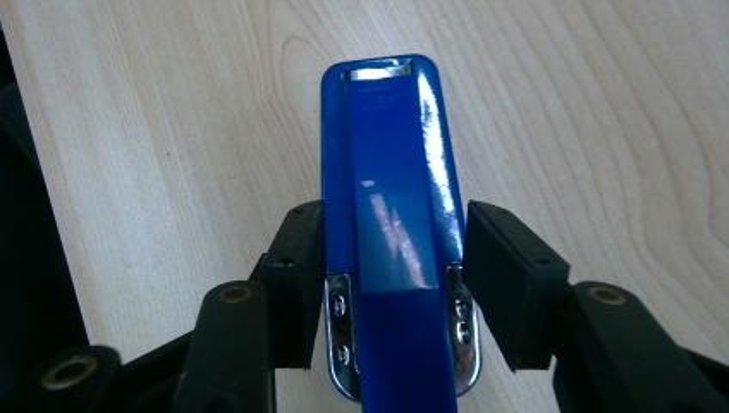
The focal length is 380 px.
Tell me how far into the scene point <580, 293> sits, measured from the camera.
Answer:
65 millimeters.
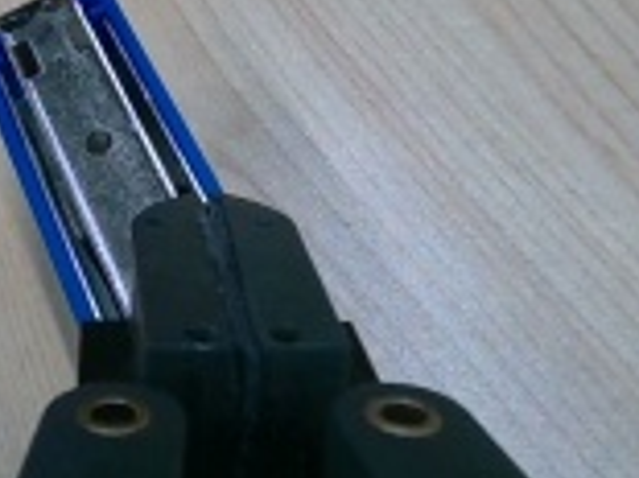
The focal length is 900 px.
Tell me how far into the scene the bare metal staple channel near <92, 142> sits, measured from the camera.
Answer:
118 millimeters.
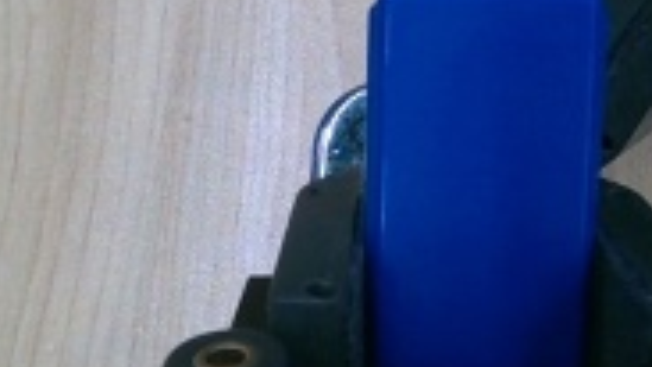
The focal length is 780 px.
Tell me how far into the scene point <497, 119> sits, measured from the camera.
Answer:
73 millimeters.
